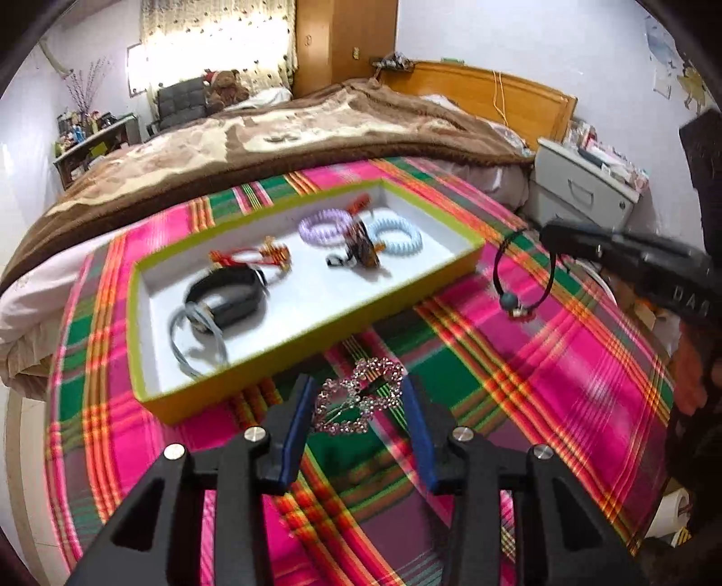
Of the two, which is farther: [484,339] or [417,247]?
[417,247]

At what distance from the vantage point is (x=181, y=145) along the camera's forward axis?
2.505 feet

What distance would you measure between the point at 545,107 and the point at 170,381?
1.532 m

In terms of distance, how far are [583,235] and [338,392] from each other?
0.493 ft

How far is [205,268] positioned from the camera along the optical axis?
0.225 meters

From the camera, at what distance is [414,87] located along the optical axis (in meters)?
1.363

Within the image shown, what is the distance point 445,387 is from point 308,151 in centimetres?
51.6

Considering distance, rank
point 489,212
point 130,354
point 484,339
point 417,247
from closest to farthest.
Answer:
point 130,354
point 484,339
point 417,247
point 489,212

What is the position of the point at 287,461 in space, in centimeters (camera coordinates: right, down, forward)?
(-2.0, 4.4, 7.0)

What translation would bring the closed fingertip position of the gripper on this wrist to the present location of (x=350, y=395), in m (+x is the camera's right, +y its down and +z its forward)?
(-0.003, 0.002, -0.015)

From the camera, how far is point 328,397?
0.383ft

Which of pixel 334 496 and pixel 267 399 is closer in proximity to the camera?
pixel 334 496

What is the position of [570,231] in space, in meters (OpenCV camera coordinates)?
(0.116, -0.043, 0.114)

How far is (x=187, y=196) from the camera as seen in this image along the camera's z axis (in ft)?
1.353

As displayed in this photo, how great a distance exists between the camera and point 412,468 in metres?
0.131

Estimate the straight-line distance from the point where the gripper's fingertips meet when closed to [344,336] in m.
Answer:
0.053

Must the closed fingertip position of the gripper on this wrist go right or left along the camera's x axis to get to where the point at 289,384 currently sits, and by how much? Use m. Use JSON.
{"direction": "left", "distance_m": 0.041}

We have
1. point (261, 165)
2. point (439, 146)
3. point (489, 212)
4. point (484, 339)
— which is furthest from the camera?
point (439, 146)

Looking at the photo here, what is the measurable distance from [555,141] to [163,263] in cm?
142.3

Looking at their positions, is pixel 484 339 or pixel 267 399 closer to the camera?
pixel 267 399

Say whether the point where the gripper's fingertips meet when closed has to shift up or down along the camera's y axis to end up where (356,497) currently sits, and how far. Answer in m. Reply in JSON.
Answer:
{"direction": "down", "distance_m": 0.061}

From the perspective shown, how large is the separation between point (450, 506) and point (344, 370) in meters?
0.104

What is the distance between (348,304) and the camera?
204 millimetres

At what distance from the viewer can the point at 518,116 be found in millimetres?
918

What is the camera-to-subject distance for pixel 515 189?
2.450 feet

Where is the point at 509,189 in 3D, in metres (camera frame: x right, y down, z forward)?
(0.487, -0.385, 0.732)

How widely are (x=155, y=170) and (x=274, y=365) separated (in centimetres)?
86.8
